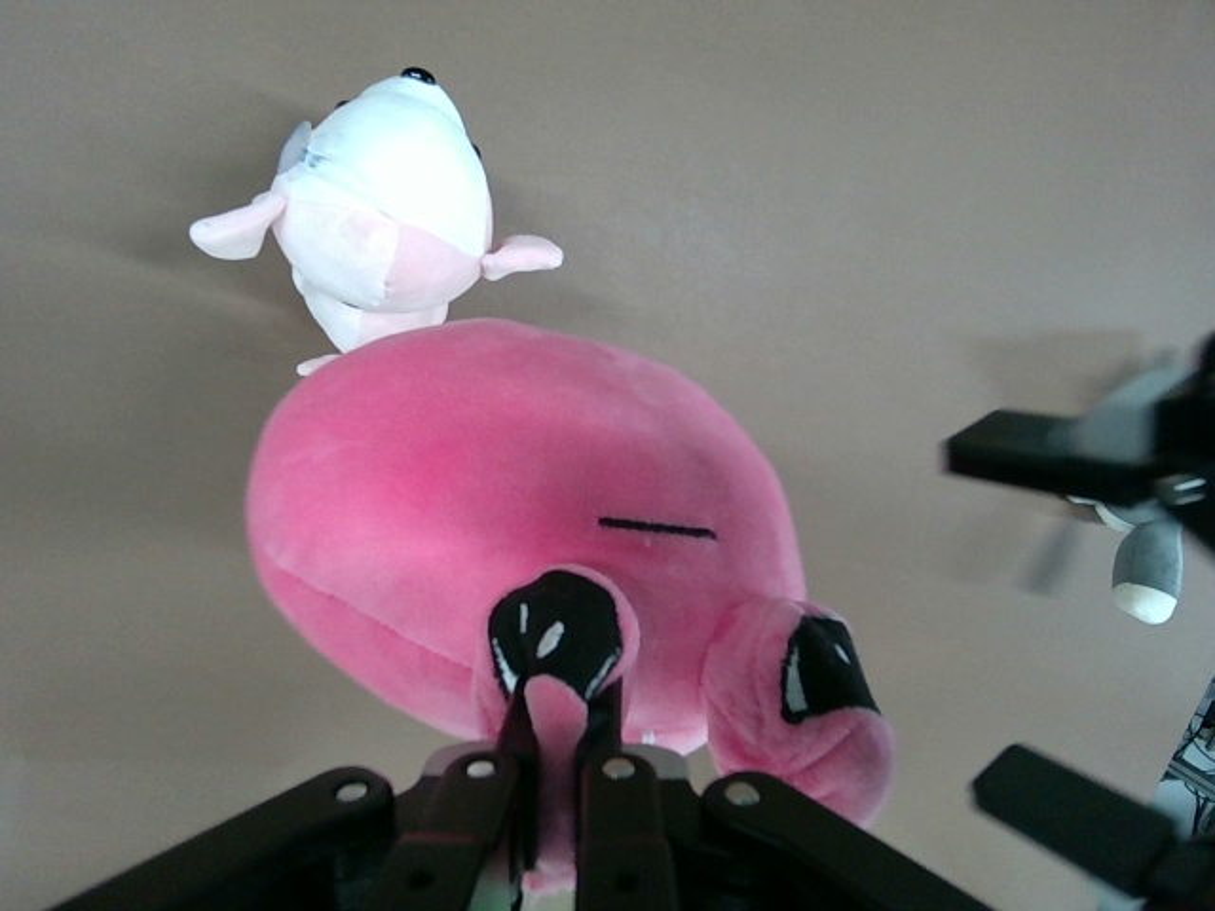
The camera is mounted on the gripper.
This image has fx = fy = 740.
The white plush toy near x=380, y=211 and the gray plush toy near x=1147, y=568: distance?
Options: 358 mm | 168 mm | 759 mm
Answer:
759 mm
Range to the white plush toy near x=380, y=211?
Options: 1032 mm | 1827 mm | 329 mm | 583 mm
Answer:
329 mm
